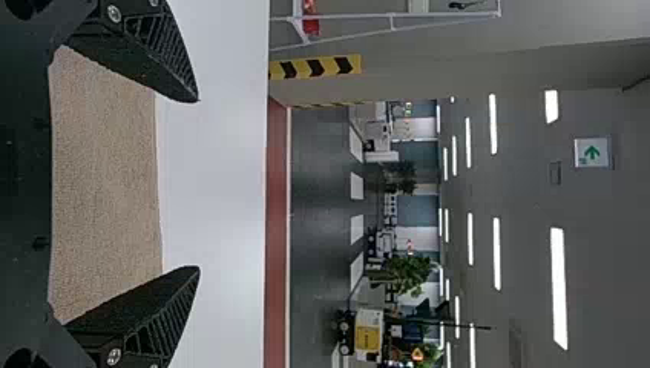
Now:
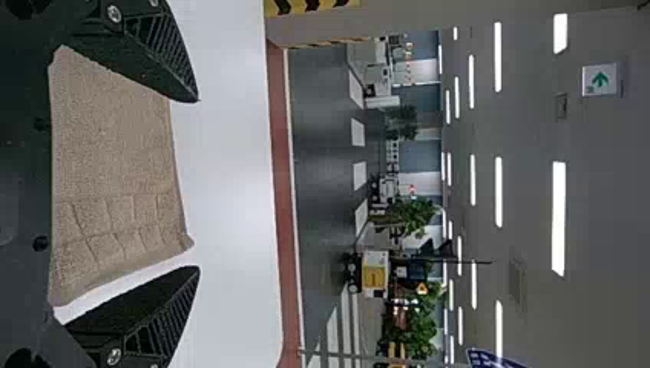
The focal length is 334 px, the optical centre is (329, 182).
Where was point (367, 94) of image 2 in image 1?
[366, 148]
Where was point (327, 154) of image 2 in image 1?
[324, 207]
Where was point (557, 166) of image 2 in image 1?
[554, 232]
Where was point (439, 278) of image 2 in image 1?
[435, 339]
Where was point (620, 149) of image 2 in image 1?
[616, 221]
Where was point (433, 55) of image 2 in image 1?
[431, 114]
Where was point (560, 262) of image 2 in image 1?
[562, 334]
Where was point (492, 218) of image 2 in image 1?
[491, 280]
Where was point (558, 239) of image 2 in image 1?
[559, 309]
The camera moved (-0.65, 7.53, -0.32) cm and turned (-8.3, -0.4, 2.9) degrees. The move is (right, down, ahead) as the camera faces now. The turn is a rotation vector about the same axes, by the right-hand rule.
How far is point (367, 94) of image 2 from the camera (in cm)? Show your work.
Match in image 1: (366, 148)
Lens distortion: small
Without the rotation = (366, 148) rotated by (8.3, 0.4, -2.9) degrees = (366, 96)
Disparity in y = 96 − 94 = 2 px, too small to triangulate
Estimated depth ≈ 896.8 cm
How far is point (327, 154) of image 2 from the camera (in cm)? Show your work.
Match in image 1: (324, 207)
Lens distortion: small
Without the rotation = (324, 207) rotated by (8.3, 0.4, -2.9) degrees = (326, 159)
Disparity in y = 159 − 154 = 5 px, too small to triangulate
Estimated depth ≈ 470.1 cm
